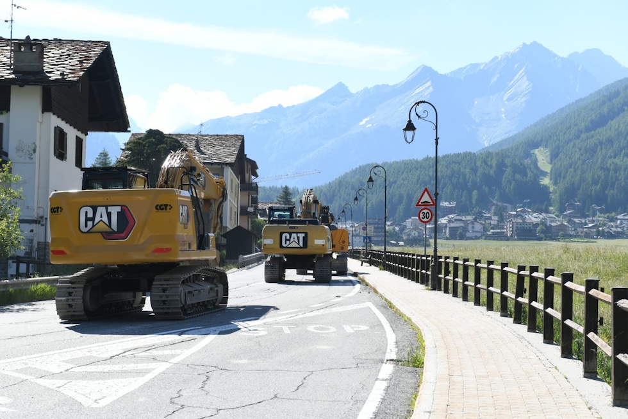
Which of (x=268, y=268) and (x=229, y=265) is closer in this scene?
(x=268, y=268)

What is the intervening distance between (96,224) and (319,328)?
469cm

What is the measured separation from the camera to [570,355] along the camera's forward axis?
1048cm

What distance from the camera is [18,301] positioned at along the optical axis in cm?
2070

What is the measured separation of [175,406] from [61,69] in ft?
94.2

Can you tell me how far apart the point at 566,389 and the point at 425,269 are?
20.6 metres

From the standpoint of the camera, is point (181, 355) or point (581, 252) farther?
point (581, 252)

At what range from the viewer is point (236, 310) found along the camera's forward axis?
1797cm

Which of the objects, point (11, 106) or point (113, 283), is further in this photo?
point (11, 106)

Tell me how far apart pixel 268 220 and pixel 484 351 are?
2589 cm

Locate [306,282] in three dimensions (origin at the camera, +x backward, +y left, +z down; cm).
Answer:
(-3291, 31, 304)

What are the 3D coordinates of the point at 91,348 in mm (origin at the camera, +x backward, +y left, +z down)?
(-11203, 3186, 1980)

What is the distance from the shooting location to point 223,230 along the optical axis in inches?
3009

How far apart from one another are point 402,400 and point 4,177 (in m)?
20.8

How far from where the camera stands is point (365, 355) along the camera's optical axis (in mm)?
11094

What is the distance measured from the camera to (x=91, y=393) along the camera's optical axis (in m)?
7.99

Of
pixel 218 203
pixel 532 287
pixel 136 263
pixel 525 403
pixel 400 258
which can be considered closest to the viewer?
pixel 525 403

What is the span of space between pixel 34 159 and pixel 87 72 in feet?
21.8

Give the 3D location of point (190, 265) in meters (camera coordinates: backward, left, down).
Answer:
(-16.62, 2.63, 1.20)

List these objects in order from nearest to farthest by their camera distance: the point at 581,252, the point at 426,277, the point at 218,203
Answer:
1. the point at 218,203
2. the point at 426,277
3. the point at 581,252

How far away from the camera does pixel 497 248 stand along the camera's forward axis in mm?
74875

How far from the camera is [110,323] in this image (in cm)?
1485

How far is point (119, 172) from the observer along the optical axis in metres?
16.4
